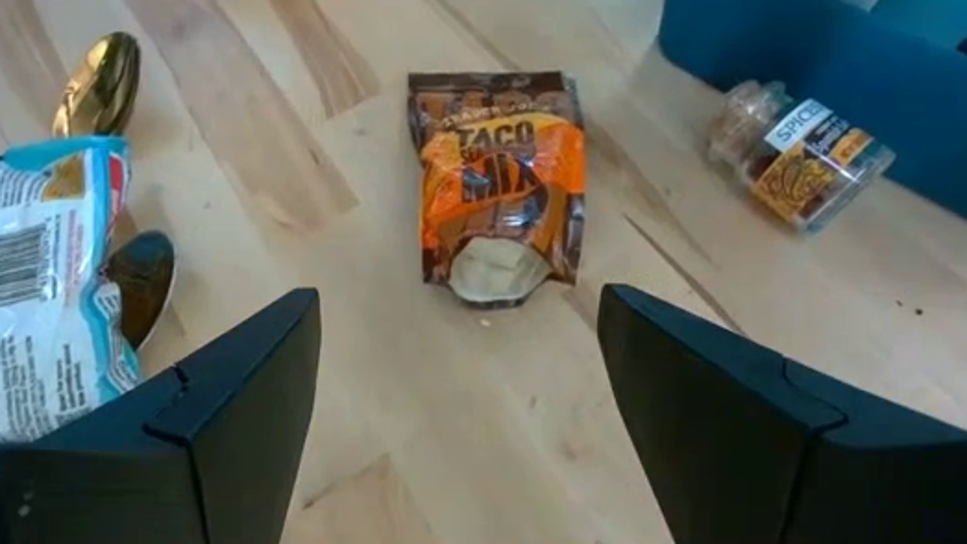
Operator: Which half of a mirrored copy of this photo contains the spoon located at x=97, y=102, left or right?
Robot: Right
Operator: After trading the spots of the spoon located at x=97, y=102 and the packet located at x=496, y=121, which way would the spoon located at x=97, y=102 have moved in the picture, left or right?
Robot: Right
